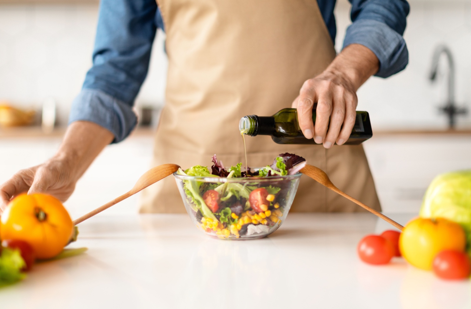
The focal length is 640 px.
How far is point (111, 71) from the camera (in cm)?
143.3
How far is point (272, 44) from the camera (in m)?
1.359
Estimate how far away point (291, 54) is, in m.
1.368
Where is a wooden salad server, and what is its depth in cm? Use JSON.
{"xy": [136, 188], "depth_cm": 104.2}
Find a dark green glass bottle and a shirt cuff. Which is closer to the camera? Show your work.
Dark green glass bottle: pixel (292, 131), depth: about 118.7 cm
Shirt cuff: pixel (104, 112), depth: about 137.8 cm
Comparison: 118.7 < 137.8
Answer: dark green glass bottle
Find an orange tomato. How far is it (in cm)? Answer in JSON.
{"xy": [430, 240], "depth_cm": 82.6}
